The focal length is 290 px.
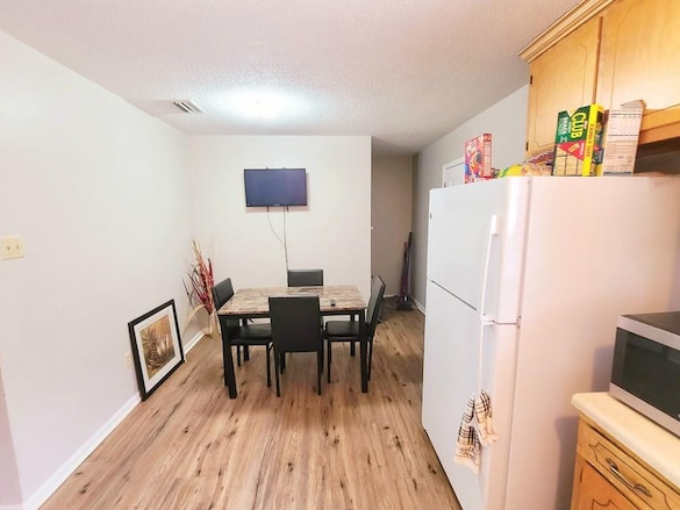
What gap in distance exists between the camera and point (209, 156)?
3.52 m

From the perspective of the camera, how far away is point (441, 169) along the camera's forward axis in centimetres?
370

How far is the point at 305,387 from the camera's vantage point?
2.61 metres

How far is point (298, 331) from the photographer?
92.3 inches

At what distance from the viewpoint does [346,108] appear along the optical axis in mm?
2577

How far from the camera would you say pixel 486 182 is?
121 cm

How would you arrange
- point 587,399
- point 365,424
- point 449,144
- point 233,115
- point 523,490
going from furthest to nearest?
1. point 449,144
2. point 233,115
3. point 365,424
4. point 523,490
5. point 587,399

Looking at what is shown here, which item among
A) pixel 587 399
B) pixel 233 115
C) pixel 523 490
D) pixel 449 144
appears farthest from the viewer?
pixel 449 144

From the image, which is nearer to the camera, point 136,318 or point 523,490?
point 523,490

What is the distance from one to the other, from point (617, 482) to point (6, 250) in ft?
8.82

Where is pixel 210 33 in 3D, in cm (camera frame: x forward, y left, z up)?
(146, 65, 112)

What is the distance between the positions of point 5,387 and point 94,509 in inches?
30.7

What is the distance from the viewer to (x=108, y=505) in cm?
159

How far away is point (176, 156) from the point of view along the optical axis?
318 centimetres

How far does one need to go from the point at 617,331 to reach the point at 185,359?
133 inches

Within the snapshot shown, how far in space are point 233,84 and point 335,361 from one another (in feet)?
8.62

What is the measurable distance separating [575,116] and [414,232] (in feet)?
12.0

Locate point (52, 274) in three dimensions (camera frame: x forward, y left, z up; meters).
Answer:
(1.69, 1.65, -0.11)

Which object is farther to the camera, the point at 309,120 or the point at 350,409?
the point at 309,120

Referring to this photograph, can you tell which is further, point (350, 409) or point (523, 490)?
point (350, 409)

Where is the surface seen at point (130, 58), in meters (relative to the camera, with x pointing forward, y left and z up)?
(1.70, 1.23, 1.15)

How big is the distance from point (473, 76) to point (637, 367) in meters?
1.85

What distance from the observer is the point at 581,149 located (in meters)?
1.19
